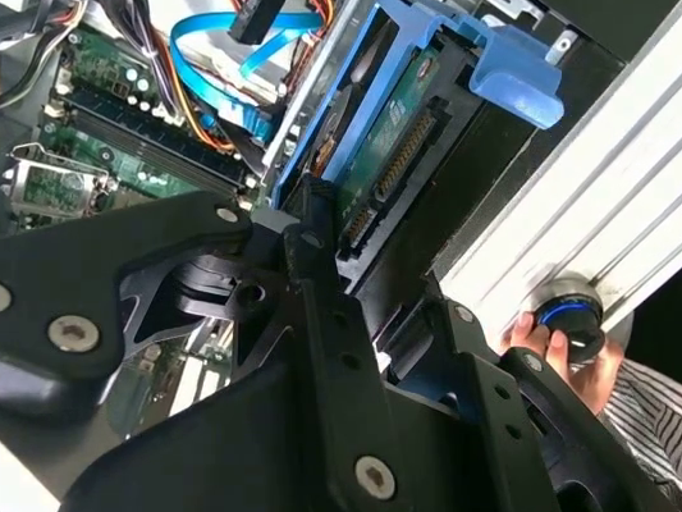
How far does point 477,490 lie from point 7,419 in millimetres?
66

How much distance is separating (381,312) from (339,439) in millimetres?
73

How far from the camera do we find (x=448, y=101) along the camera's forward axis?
112 millimetres

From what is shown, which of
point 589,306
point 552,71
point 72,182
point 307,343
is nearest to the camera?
point 307,343

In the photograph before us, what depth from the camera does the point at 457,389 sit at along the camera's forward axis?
10.1 cm

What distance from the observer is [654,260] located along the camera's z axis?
1.525ft

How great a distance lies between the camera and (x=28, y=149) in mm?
367

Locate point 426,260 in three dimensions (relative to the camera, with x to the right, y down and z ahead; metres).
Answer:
(0.022, 0.001, 0.131)

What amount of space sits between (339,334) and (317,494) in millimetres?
29

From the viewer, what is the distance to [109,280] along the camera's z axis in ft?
0.252

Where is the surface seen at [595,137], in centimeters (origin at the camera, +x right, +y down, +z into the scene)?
(19.9, -9.3, 40.2)

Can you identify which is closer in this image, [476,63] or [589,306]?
[476,63]

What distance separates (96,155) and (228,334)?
190 mm

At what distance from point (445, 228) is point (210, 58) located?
25.9cm

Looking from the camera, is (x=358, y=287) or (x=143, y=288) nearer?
(x=143, y=288)

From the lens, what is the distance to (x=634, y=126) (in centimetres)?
39.7

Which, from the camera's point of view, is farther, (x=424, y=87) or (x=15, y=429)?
(x=424, y=87)

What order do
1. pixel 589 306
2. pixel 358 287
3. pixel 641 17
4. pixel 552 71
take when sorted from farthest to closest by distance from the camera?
pixel 589 306, pixel 641 17, pixel 358 287, pixel 552 71

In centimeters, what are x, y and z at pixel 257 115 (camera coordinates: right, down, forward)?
(-3.2, -5.4, 19.5)

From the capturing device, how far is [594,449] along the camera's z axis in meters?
0.097

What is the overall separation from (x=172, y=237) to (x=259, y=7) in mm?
121

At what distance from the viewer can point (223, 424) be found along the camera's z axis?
0.225ft

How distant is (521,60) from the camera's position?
106mm
